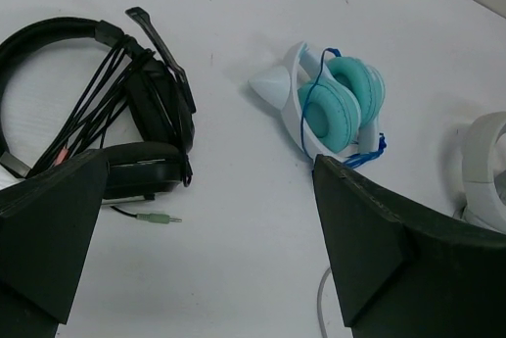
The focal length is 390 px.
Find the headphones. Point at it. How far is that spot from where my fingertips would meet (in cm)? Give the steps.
Where the fingertips would meet: at (207, 160), depth ≈ 14.9 cm
Headphones: at (328, 114), depth ≈ 41.4 cm
Ahead = object depth − fingertip depth = 41.4 − 14.9 = 26.5 cm
Right of the fingertips ≈ 11.9 cm
Down from the fingertips ≈ -2.0 cm
Straight-line distance = √(ahead² + right² + down²) = √(26.5² + 11.9² + (-2.0)²) = 29.1 cm
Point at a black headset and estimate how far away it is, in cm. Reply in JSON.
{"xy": [152, 86], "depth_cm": 33.5}
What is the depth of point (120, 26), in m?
0.41
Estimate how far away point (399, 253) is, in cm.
7.6
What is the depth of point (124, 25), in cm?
41.1
